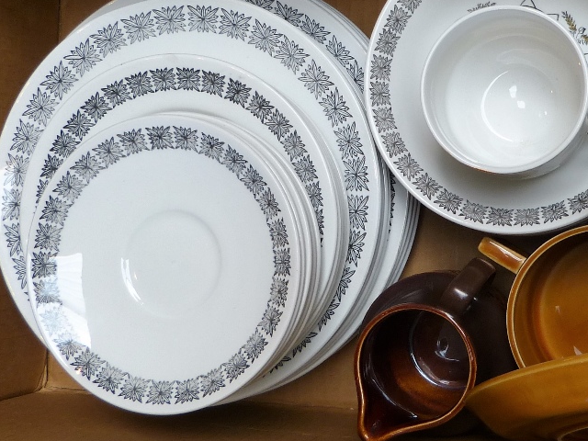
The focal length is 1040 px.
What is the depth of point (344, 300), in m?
0.630
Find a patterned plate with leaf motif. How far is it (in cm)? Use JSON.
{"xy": [351, 64], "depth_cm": 65.6}
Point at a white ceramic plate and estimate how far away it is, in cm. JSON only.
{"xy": [218, 42], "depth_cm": 63.5}
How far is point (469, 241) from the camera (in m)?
0.677
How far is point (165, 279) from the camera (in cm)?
62.0
